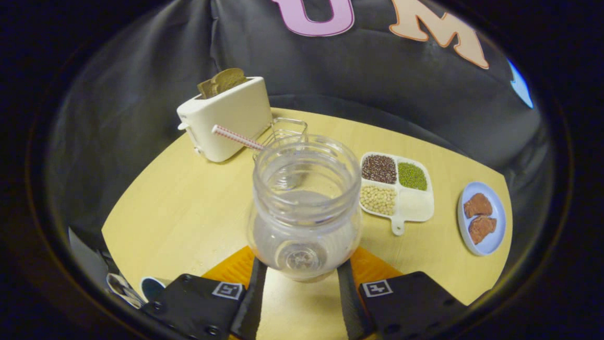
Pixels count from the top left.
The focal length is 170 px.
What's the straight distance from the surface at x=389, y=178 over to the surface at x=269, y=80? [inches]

About 25.0in, straight-line.

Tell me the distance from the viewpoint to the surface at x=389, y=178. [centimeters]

27.5cm, roughly.

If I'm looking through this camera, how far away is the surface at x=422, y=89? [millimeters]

Depth: 358mm.

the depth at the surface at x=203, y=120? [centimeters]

Estimated at 27.4cm.

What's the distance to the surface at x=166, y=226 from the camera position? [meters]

Somewhere near 0.260m.

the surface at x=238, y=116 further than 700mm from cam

No.

